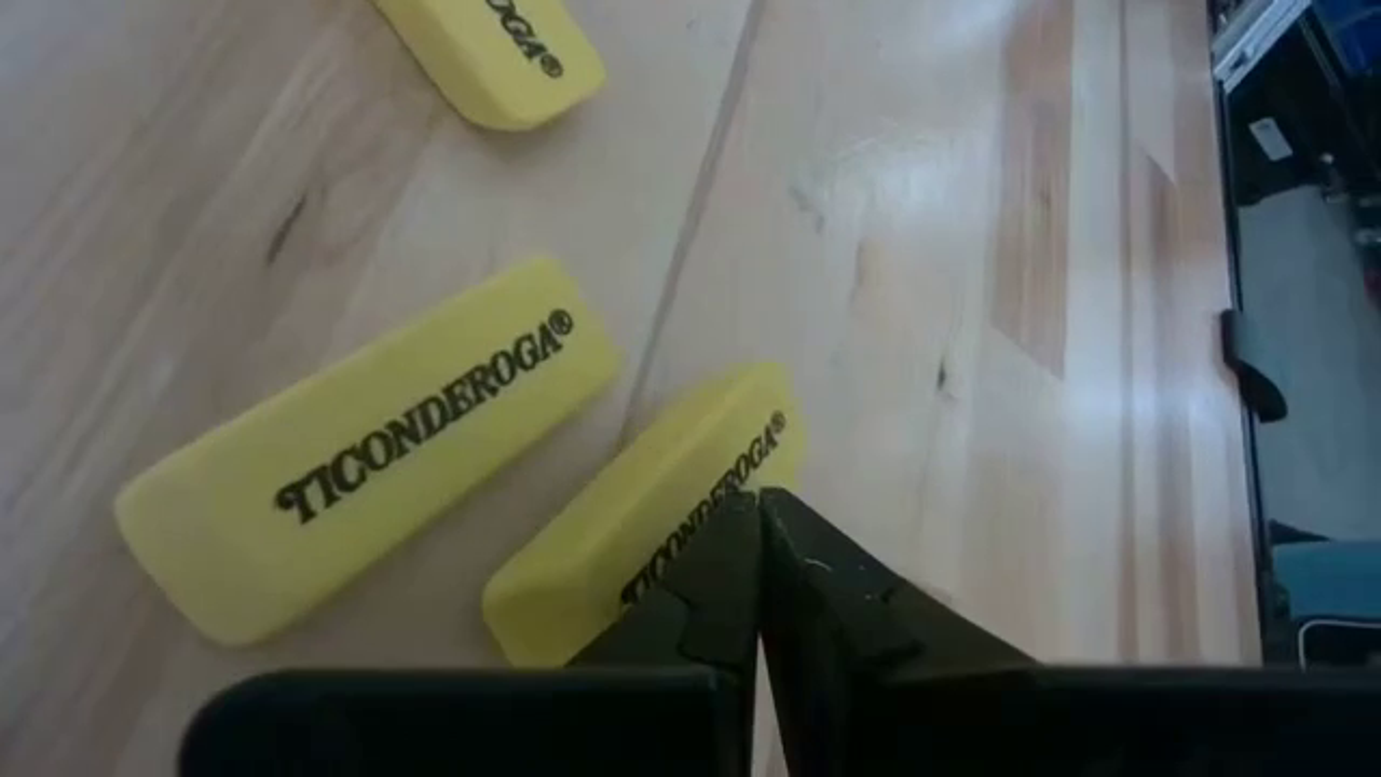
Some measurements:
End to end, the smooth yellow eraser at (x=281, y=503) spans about 5.8 cm.
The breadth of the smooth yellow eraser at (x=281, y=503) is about 2.0 cm.
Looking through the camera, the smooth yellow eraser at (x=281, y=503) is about 7.3 cm away.
